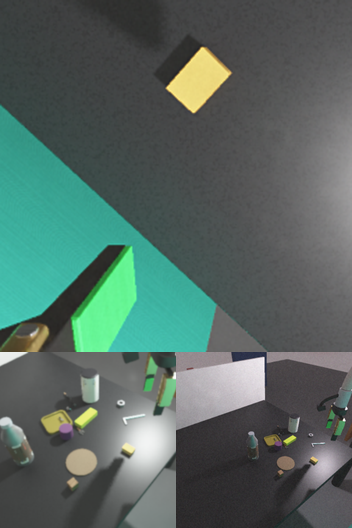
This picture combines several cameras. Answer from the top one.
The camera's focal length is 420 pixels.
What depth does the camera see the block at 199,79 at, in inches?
10.8 in
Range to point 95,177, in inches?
12.9 in
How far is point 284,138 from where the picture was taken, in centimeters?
28.7 cm
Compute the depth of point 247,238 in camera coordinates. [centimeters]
31.5 cm
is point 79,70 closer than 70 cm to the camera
Yes
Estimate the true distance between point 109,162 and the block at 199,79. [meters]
0.094 m
